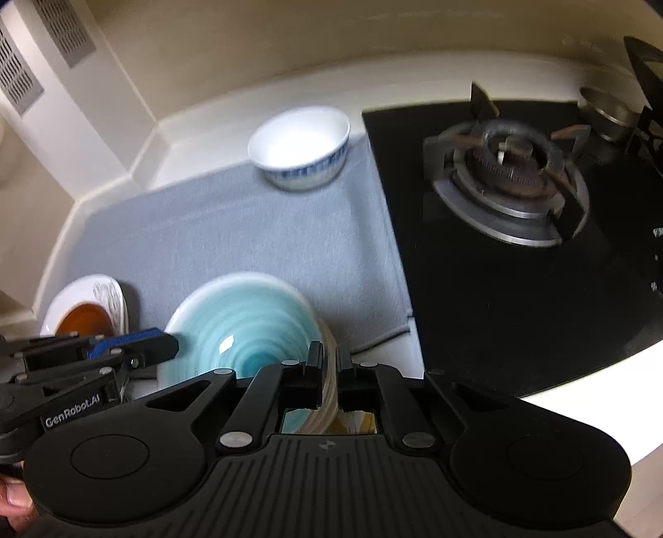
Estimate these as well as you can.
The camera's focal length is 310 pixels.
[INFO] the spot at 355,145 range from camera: 0.345 m
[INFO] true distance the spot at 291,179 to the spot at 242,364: 0.204 m
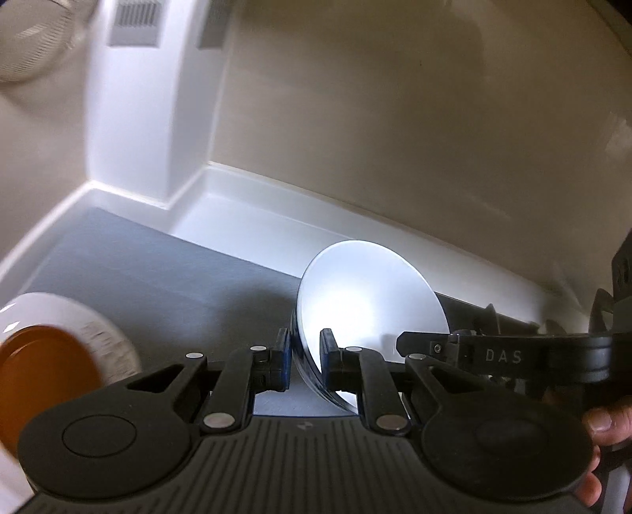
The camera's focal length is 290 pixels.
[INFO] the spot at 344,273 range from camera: 0.198 m
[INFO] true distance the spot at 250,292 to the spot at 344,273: 0.200 m
